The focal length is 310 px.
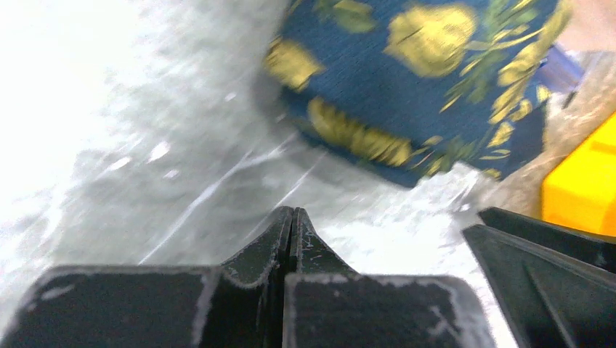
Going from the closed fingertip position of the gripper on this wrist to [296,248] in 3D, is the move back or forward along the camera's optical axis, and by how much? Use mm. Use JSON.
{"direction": "back", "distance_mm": 56}

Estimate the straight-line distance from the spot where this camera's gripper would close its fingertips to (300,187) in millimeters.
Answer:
12

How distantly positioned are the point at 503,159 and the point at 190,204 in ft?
0.664

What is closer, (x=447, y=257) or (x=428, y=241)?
(x=428, y=241)

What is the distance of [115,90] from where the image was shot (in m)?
0.102

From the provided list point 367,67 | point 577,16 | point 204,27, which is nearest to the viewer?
point 367,67

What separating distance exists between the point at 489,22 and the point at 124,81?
0.364 feet

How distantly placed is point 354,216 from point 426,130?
0.291ft

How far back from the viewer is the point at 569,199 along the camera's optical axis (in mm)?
252

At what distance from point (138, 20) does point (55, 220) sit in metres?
0.074

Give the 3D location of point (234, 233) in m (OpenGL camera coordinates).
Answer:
(-0.033, -0.027, -0.144)

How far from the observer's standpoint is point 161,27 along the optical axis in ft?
0.334

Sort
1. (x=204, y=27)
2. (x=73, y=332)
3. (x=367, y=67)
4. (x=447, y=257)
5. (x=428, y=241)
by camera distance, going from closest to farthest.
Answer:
(x=73, y=332) → (x=367, y=67) → (x=204, y=27) → (x=428, y=241) → (x=447, y=257)

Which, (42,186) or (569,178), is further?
(569,178)

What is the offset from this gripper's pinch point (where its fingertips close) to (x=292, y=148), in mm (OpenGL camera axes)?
(-1, 30, 8)

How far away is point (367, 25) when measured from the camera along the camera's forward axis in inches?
3.18

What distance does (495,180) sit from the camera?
23.2cm

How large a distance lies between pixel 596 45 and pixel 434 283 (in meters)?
0.213

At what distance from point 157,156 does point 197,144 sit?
0.59 inches

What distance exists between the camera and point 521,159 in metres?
0.225

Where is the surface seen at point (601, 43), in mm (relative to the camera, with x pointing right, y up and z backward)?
(157, 70, -166)

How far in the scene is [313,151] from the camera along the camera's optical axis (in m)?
0.147

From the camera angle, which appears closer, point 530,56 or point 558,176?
point 530,56

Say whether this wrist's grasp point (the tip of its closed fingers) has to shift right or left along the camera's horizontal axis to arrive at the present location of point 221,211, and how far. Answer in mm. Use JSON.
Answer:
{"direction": "left", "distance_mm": 31}

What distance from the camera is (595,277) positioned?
153 millimetres

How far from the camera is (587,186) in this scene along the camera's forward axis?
24.1 centimetres

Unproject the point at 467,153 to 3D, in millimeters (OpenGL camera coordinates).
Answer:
(55, 8, -108)
